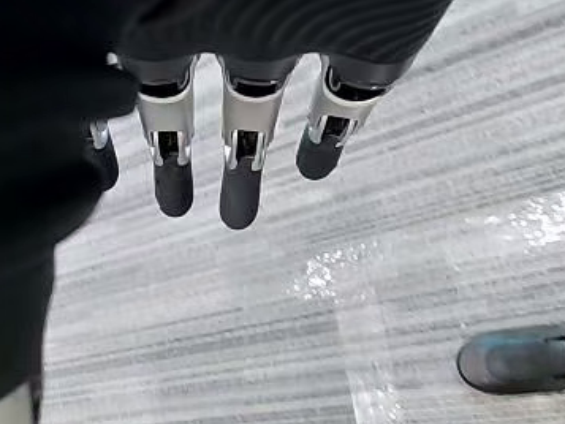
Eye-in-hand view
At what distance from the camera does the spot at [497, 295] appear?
548 millimetres
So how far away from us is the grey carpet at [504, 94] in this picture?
593 millimetres
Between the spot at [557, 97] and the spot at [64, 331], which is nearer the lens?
The spot at [557, 97]
